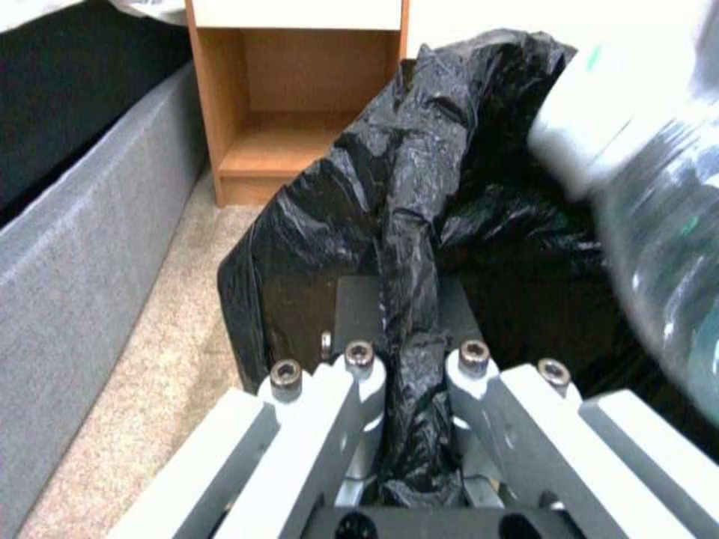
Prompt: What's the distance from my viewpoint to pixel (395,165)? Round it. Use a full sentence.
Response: The estimated depth of pixel (395,165) from the camera is 0.12 m.

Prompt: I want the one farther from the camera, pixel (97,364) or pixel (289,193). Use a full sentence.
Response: Comparing pixel (289,193) and pixel (97,364), the more distant object is pixel (97,364).

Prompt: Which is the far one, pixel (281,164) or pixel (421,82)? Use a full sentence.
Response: Of the pair pixel (281,164) and pixel (421,82), the one farther out is pixel (281,164).

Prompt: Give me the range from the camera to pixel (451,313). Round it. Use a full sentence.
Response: Seen from the camera, pixel (451,313) lies at a depth of 0.11 m.

